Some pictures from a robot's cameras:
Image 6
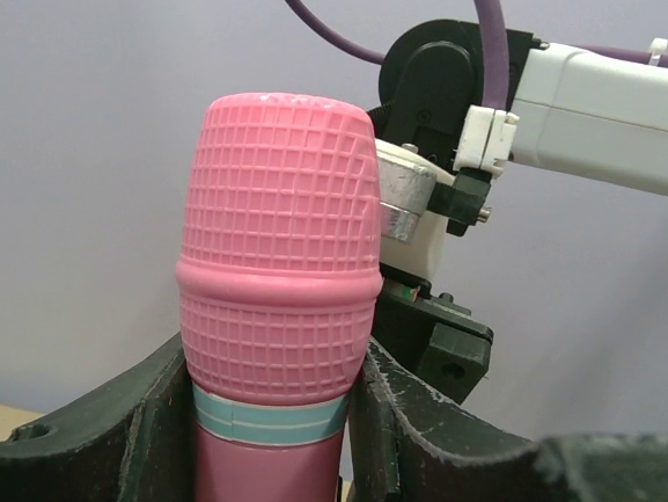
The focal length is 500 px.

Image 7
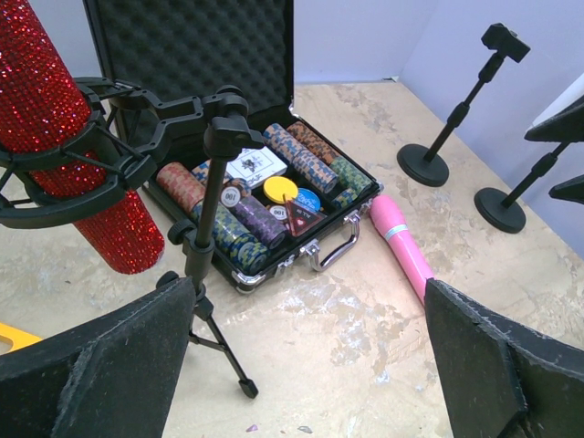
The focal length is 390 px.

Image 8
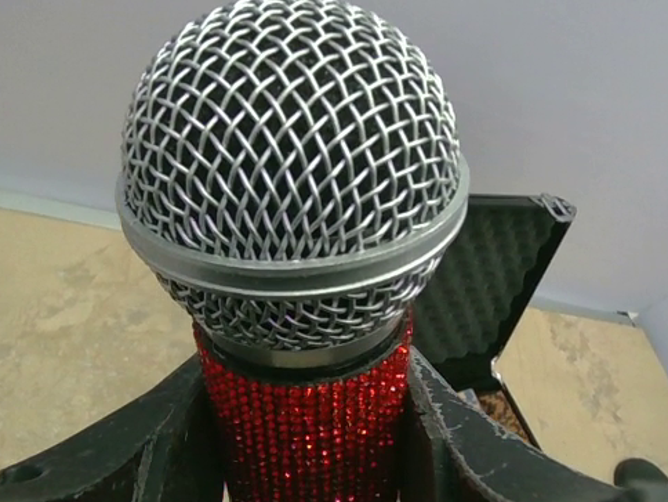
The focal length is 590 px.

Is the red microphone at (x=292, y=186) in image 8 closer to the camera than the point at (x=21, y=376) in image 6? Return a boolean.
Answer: True
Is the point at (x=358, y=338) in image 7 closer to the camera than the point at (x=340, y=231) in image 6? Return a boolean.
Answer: False
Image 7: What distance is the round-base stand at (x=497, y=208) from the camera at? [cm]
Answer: 72 cm.
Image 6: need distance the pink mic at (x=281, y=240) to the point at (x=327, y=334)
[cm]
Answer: 2 cm.
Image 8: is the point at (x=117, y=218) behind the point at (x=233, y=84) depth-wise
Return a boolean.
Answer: True
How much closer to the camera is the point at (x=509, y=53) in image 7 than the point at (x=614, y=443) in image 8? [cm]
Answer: 20 cm.
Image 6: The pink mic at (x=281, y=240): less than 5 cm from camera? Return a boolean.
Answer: False
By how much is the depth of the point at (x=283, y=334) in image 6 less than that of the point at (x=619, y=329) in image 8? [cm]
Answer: 84 cm.
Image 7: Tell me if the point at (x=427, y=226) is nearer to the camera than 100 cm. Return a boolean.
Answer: True
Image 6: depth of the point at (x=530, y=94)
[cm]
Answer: 24 cm.
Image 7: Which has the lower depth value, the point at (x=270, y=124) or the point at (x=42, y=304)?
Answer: The point at (x=42, y=304).
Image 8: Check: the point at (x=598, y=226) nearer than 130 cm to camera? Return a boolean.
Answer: True
